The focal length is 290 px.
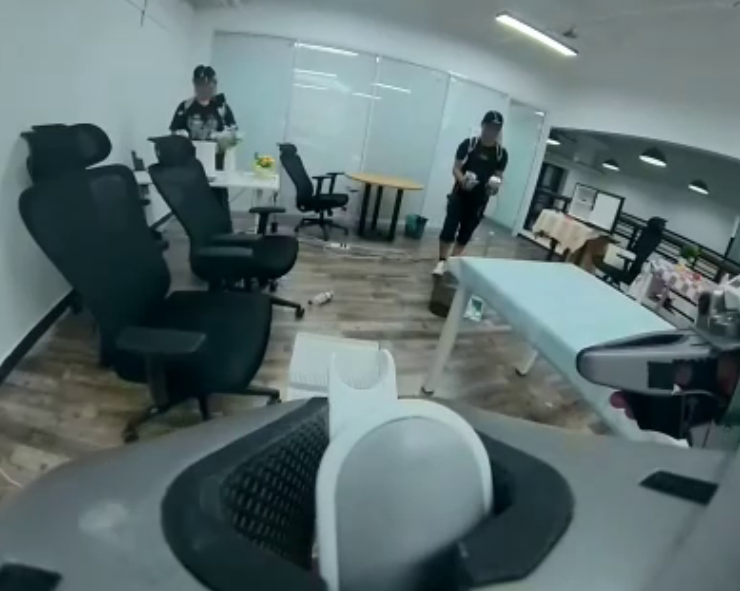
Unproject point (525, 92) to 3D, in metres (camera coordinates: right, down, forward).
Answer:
(2.477, -3.091, 3.518)

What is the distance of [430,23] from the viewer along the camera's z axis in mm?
2746

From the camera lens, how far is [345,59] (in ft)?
9.22

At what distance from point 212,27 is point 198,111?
1.76m

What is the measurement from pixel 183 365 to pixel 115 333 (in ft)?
0.78

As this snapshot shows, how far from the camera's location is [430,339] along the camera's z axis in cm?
188.9

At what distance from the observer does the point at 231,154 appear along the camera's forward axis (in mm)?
1604

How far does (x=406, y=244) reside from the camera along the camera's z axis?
3443 mm

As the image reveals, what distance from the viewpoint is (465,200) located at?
2411 millimetres

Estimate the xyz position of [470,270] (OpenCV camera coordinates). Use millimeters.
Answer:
(398, -93, 1102)

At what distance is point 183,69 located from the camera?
220.8 centimetres

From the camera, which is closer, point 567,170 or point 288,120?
point 288,120

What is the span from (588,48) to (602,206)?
2536mm

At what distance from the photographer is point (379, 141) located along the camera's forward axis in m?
3.45

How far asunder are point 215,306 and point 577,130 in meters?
5.31

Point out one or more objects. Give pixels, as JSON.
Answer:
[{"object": "pan", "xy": [337, 367]}]

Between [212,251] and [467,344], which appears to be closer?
[212,251]

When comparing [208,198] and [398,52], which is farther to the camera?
[398,52]
